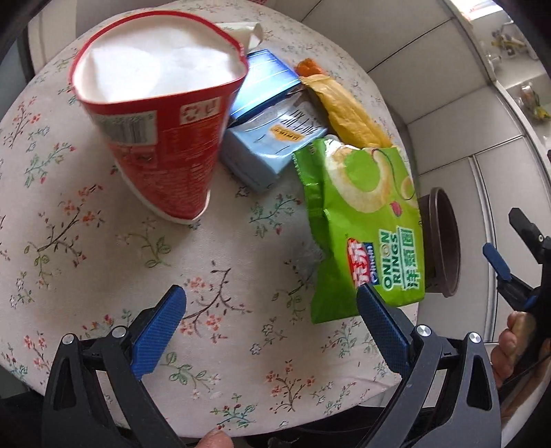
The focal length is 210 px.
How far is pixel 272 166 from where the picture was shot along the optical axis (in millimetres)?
139

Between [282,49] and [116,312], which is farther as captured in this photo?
[282,49]

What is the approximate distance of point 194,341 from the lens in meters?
0.12

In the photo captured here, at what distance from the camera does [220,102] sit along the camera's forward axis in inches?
2.98

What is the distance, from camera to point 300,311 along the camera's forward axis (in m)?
0.17

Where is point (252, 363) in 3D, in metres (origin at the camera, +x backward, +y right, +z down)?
(-0.140, -0.015, 0.105)

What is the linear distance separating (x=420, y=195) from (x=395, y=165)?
2.836 feet

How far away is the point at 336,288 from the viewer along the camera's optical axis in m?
0.12

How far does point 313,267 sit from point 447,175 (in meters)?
0.92

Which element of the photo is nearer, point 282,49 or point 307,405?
point 307,405

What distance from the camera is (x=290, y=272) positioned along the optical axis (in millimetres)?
173

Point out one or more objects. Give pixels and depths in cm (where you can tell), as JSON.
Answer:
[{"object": "red paper cup", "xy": [162, 114], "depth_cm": 6.2}, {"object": "floral table", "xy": [86, 269]}, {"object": "blue carton", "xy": [265, 86], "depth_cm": 15.2}]

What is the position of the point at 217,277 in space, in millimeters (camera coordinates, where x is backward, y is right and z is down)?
(-143, -38, 35)

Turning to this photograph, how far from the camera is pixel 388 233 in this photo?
0.449ft

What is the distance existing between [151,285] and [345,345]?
0.621 feet

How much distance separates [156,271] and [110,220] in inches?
1.90

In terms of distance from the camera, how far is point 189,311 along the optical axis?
0.419 ft

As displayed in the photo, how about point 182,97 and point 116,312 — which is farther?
point 116,312
